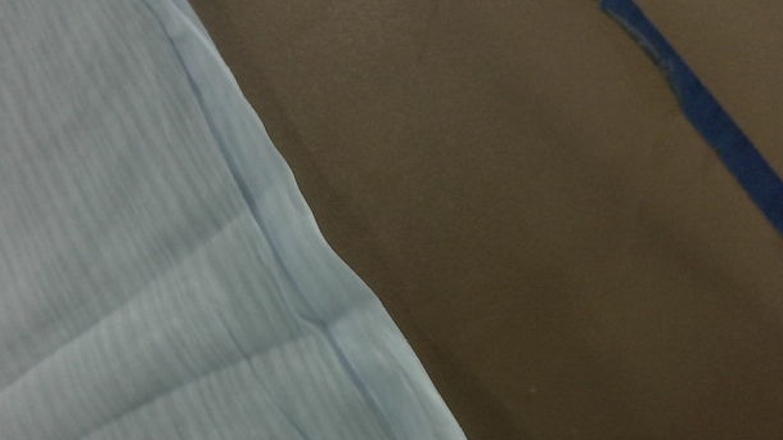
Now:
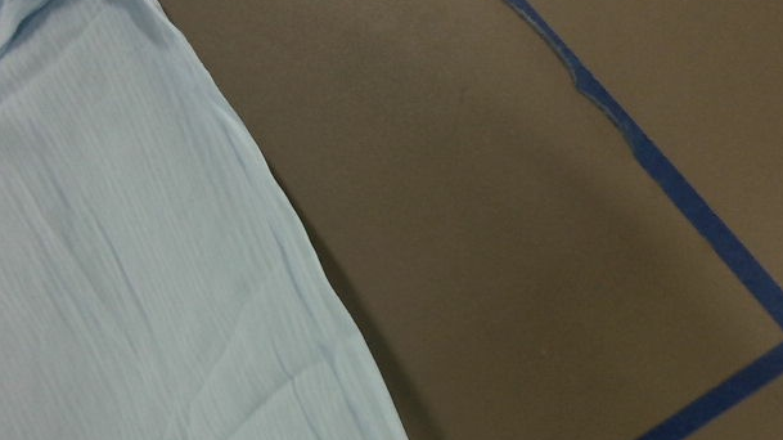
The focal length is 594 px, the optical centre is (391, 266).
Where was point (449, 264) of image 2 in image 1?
[398, 245]
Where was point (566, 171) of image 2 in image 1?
[581, 122]
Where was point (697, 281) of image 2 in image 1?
[768, 294]
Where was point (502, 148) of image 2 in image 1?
[488, 82]
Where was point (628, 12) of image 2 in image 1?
out of view
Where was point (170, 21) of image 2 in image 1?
out of view
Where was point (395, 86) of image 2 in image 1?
out of view
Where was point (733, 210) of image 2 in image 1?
out of view
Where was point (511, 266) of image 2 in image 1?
[491, 255]
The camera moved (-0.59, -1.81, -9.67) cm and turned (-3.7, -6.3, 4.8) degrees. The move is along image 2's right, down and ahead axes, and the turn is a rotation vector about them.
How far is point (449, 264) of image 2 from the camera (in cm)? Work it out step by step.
In image 1: (398, 245)
Lens distortion: small
Without the rotation = (398, 245) rotated by (3.7, 6.3, -4.8) degrees = (460, 203)
Parallax in y = 203 − 264 = -61 px
Pixels from centre = 203 − 266 = -63 px
Depth = (focal length × move down − pixels from centre × move ahead) / parallax = (594 × (-1.81) − (-63) × (-9.67)) / (-61) = (-1075.14 − 609.21) / (-61) = -1684.35 / (-61) = 27.6 cm
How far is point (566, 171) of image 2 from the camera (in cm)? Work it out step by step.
In image 1: (581, 122)
Lens distortion: small
Without the rotation = (581, 122) rotated by (3.7, 6.3, -4.8) degrees = (645, 54)
Parallax in y = 54 − 171 = -117 px
Pixels from centre = 54 − 266 = -212 px
Depth = (focal length × move down − pixels from centre × move ahead) / parallax = (594 × (-1.81) − (-212) × (-9.67)) / (-117) = (-1075.14 − 2050.04) / (-117) = -3125.18 / (-117) = 26.7 cm
